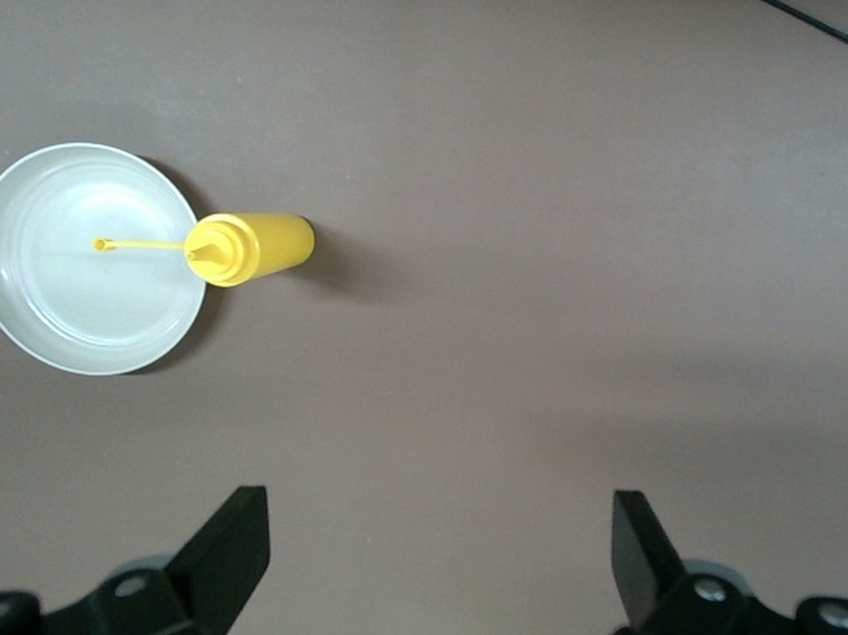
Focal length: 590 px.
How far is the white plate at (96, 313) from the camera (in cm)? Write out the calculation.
Actual size ≈ 19.6 cm
Edge pixels: (99, 146), (99, 374)
Size in pixels = 374 − 146 = 228 px
Depth = focal length × actual size ÷ size in pixels = 590 × 19.6 ÷ 228 = 50.7 cm
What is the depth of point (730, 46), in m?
0.501
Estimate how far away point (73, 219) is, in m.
0.511
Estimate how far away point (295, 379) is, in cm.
53.3
